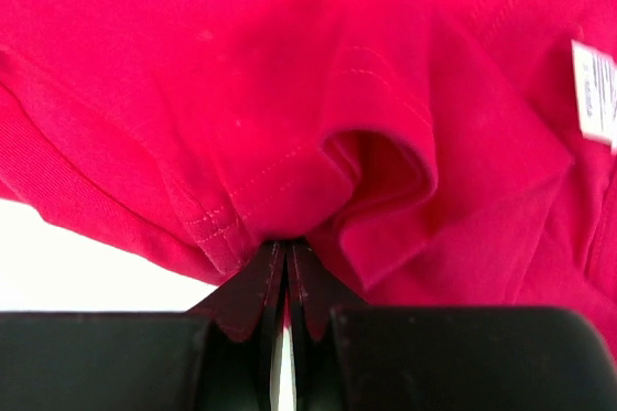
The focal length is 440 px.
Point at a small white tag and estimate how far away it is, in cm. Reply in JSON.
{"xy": [602, 94], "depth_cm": 13.6}
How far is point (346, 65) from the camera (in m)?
0.125
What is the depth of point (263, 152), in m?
0.130
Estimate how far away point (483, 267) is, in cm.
14.0
